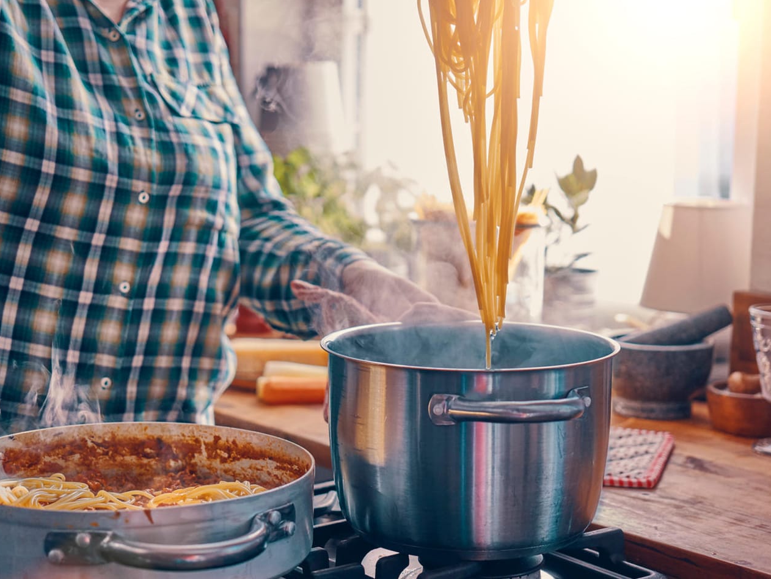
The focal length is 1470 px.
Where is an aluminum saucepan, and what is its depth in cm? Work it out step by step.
Location: (470, 436)
Edges: (330, 430), (606, 441)
Size in pixels = √((606 - 330)² + (441 - 430)²) = 276 px
True size ≈ 20.5 cm
Depth = focal length · true size / size in pixels = 1470 · 20.5 / 276 = 109.2 cm
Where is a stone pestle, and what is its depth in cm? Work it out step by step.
Location: (683, 329)
Edges: (618, 342), (732, 317)
Size in pixels = √((732 - 618)² + (342 - 317)²) = 117 px
True size ≈ 13.4 cm
Depth = focal length · true size / size in pixels = 1470 · 13.4 / 117 = 168.4 cm
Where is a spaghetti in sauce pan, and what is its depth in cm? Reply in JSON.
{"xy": [119, 468], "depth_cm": 119.3}
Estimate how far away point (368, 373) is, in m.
1.099
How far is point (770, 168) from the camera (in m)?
1.721
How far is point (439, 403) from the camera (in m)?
1.067
